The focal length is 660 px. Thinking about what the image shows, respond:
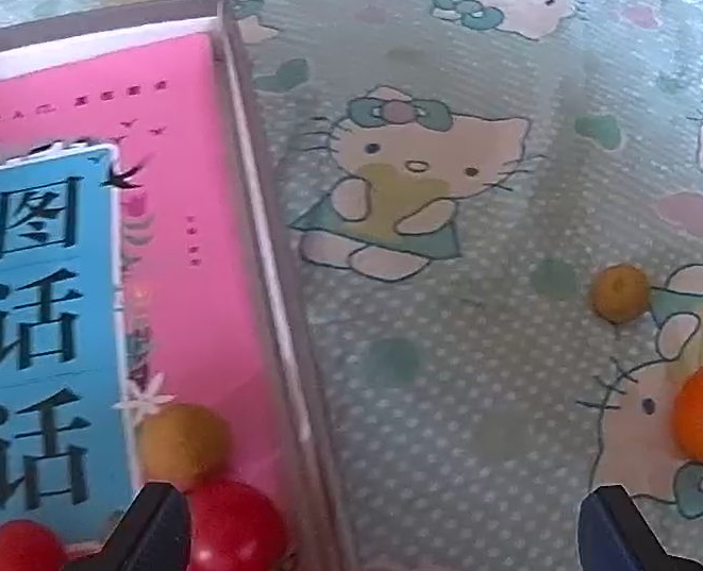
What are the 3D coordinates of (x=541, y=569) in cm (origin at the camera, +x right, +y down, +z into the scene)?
(6.1, 9.2, 19.3)

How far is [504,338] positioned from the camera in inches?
9.43

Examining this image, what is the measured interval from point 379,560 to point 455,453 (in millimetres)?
45

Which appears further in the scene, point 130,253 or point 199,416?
point 130,253

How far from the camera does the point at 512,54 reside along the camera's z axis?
33.7 cm

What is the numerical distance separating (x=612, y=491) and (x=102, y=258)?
7.73 inches

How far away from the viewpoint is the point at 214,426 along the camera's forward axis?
0.619ft

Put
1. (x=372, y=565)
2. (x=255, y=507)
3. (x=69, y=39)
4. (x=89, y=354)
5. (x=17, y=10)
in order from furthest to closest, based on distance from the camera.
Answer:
(x=17, y=10), (x=69, y=39), (x=89, y=354), (x=372, y=565), (x=255, y=507)

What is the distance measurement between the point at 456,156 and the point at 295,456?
0.16 meters

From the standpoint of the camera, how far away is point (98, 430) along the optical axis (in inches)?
7.87

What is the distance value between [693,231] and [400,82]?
16.0cm

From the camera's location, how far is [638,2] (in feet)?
1.28

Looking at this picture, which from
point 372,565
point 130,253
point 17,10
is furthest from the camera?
point 17,10

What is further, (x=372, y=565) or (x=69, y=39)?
(x=69, y=39)

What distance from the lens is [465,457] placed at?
0.21 metres

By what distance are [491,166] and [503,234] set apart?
1.61 inches

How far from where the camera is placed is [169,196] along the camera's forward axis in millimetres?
253

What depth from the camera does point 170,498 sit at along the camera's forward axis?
10.7cm

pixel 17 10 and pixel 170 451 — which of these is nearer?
pixel 170 451

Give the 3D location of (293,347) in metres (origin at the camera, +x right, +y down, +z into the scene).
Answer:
(-0.018, 0.019, 0.198)

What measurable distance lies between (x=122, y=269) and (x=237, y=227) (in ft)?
0.15

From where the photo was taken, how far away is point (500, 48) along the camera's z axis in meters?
0.34

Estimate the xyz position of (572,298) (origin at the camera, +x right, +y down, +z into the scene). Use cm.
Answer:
(8.9, 0.5, 25.4)
